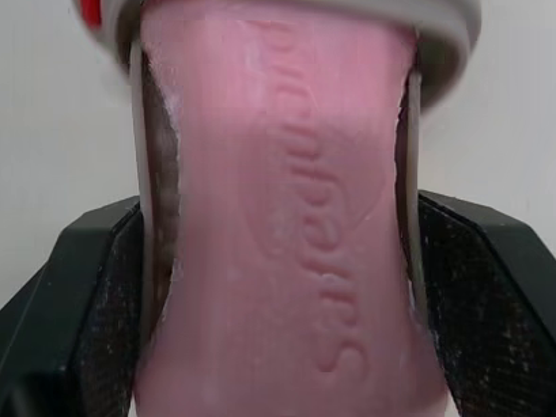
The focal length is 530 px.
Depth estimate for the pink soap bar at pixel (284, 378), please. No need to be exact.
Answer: 8 centimeters.
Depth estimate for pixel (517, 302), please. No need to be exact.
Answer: 7 centimeters.
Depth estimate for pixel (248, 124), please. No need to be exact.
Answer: 8 centimeters.
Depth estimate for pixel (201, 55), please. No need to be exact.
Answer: 8 centimeters.
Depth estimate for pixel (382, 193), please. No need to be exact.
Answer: 8 centimeters.
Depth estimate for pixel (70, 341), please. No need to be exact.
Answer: 6 centimeters.
